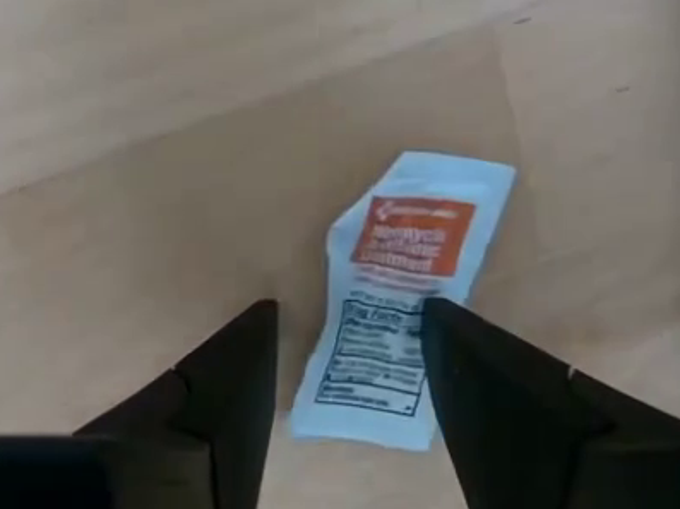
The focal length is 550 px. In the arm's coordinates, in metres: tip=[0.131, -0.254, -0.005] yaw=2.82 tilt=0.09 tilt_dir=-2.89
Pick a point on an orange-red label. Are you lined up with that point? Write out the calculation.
Orange-red label: at (415, 228)
Where the gripper would land: (346, 319)
Offset right in the picture ≈ 0.012 m
Offset up in the picture ≈ 0.018 m
Picture right, in the arm's axes = (cos(yaw), sin(yaw)) = (cos(2.82), sin(2.82)) = (-0.949, 0.316)
Picture up, in the arm's axes = (-sin(yaw), cos(yaw)) = (-0.316, -0.949)
Move = offset right × picture right + offset up × picture up = 0.012 × (-0.949, 0.316) + 0.018 × (-0.316, -0.949) = (-0.017, -0.013) m
New position = tip + move = (0.131, -0.254) + (-0.017, -0.013) = (0.114, -0.267) m
Length of the move = √((-0.017)² + (-0.013)²) = 0.021 m
Lined up (within 0.02 m)? 0.021 ≥ 0.02, so no
